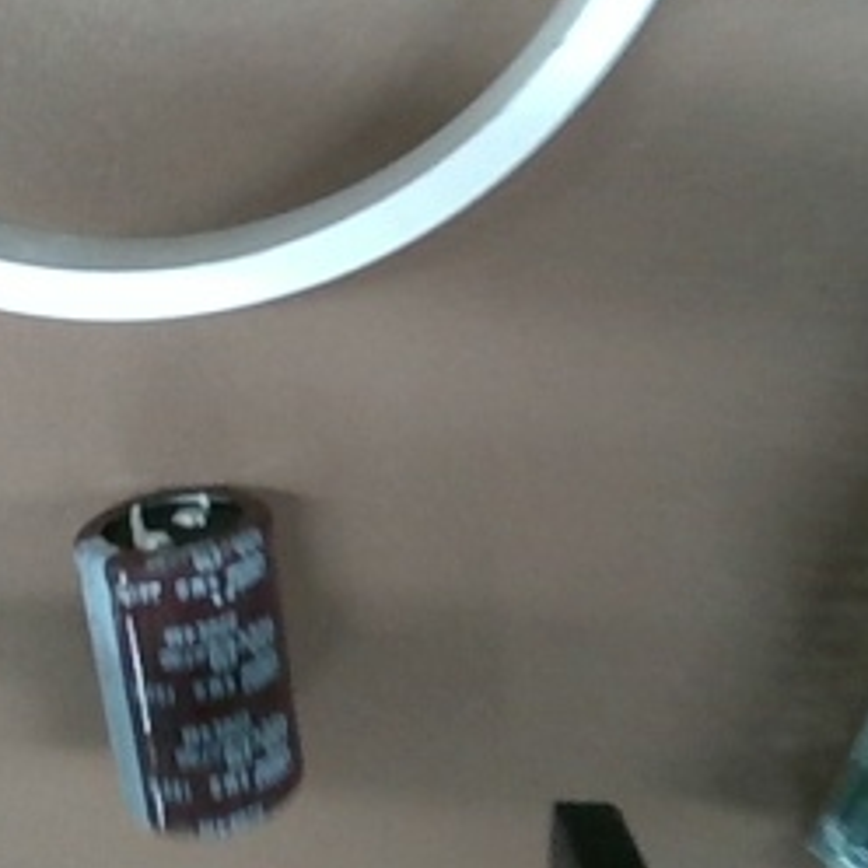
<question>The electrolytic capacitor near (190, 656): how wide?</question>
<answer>0.03 metres</answer>
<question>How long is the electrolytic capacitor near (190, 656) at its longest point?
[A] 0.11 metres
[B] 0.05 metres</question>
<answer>B</answer>
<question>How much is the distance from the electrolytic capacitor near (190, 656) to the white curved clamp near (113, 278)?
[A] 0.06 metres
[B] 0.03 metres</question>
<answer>A</answer>
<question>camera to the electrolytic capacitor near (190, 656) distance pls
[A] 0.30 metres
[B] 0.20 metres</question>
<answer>B</answer>
